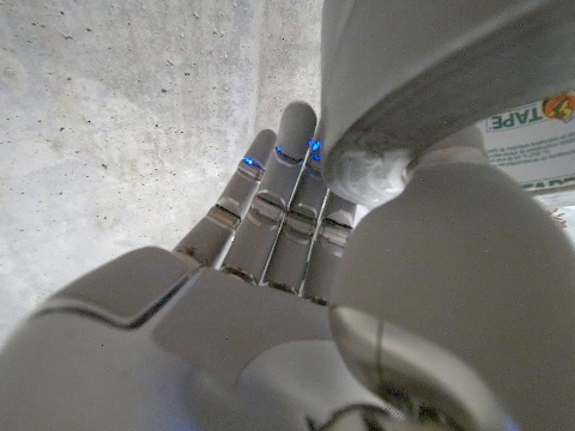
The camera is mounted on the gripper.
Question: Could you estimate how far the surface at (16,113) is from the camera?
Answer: 42.9 cm

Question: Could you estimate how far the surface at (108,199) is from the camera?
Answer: 60.2 cm

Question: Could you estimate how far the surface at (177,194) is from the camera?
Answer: 71.1 cm

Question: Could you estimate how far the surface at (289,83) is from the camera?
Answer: 71.4 cm

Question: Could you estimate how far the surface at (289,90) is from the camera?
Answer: 72.8 cm

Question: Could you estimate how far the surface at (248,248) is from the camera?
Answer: 10.6 cm

